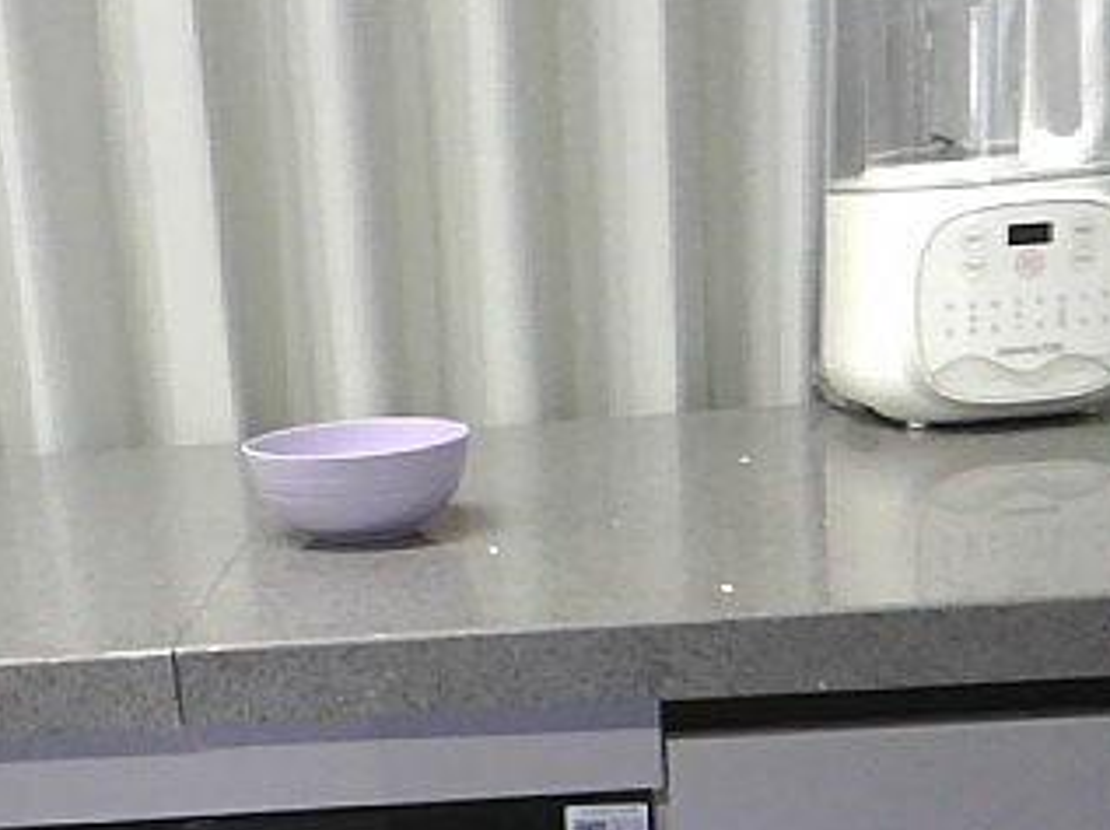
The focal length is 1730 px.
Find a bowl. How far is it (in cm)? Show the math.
Location: (372, 478)
Edges: (253, 479), (456, 479)
Apparent span = 456 − 253 = 203 px
Real span ≈ 11.4 cm
Depth = focal length × real span ÷ apparent span = 1730 × 11.4 ÷ 203 = 97.2 cm
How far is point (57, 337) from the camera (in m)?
1.41
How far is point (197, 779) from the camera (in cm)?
83.0
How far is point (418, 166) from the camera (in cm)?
138.6
